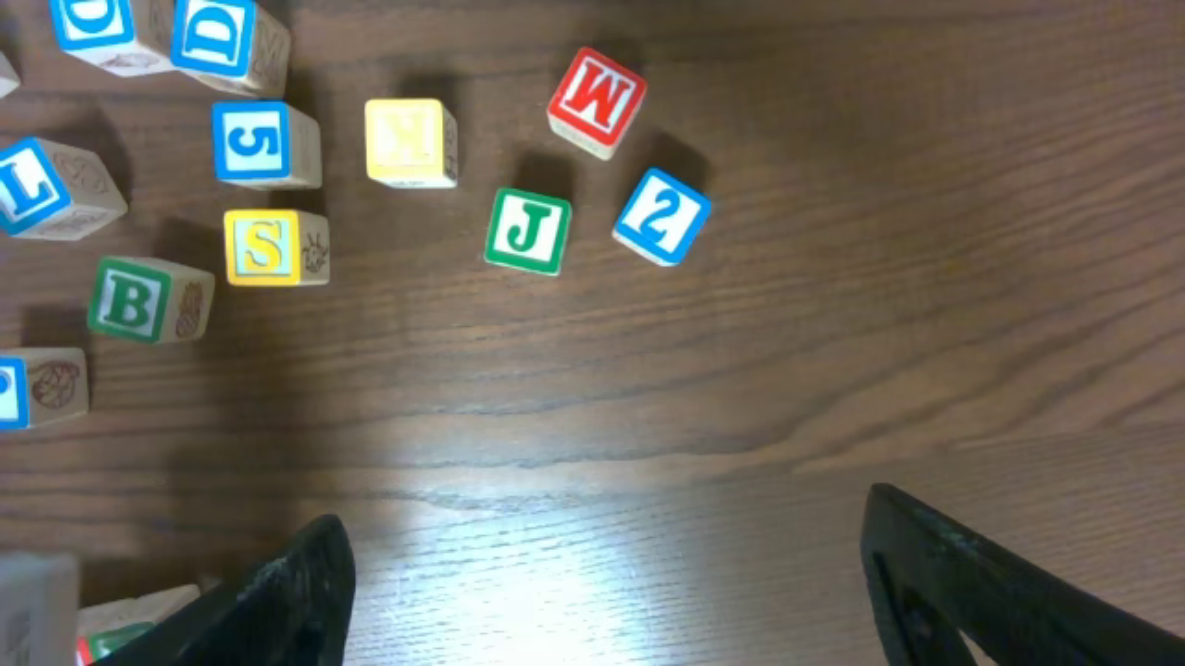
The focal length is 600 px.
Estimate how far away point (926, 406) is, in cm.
27.7
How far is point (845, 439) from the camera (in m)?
0.278
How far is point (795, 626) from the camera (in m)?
0.286
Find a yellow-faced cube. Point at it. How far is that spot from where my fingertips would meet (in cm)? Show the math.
Where the fingertips would meet: at (585, 550), depth ≈ 9.5 cm
Yellow-faced cube: at (410, 123), depth ≈ 23.4 cm
Ahead = object depth - fingertip depth = 23.4 - 9.5 = 13.9 cm
Right of the fingertips ≈ -6.9 cm
Down from the fingertips ≈ -11.6 cm
Distance = sqrt(ahead^2 + right^2 + down^2) = sqrt(13.9^2 + (-6.9)^2 + (-11.6)^2) = 19.4 cm
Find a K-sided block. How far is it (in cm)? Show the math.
Position in the image: (63, 202)
Opposite edges: (63, 147), (63, 239)
Apparent size = 239 - 147 = 92 px
True size ≈ 3.9 cm
Depth = focal length * true size / apparent size = 600 * 3.9 / 92 = 25.4 cm
